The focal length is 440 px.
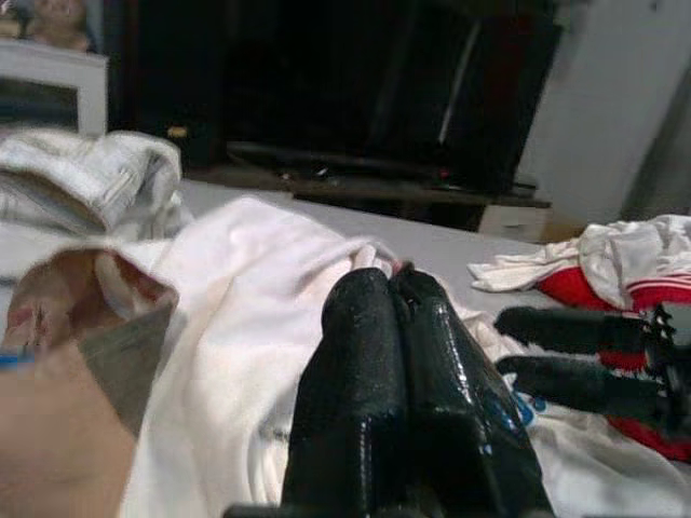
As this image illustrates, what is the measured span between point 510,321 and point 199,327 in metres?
0.19

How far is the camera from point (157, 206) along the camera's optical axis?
18.73 inches

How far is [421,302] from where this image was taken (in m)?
0.08

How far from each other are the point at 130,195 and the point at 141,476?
0.32 meters

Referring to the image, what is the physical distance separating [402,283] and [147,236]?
0.45 m

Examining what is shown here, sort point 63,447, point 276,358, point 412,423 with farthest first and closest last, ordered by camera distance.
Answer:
point 276,358 > point 63,447 > point 412,423

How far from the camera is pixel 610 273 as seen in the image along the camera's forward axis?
54.5 centimetres

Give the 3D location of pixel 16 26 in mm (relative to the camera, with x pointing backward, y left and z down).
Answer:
(-1305, 1003, -706)

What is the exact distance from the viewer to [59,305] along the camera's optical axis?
237 millimetres

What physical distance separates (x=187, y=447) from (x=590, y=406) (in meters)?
0.20

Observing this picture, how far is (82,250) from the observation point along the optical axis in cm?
23.4

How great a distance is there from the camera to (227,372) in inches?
7.75

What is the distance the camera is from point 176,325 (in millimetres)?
236

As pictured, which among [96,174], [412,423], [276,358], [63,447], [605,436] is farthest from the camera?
[96,174]

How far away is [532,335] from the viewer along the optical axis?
0.27m

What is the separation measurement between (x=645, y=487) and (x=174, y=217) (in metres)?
0.53

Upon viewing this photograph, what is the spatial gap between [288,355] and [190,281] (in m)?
0.09

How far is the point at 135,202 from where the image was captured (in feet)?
1.51

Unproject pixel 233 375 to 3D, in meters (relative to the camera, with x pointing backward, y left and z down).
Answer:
(-0.197, 0.052, 0.052)

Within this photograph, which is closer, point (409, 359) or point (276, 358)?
point (409, 359)

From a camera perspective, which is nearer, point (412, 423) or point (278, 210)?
point (412, 423)

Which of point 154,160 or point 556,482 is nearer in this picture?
point 556,482

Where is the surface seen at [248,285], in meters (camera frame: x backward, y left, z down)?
(-0.251, 0.058, 0.015)
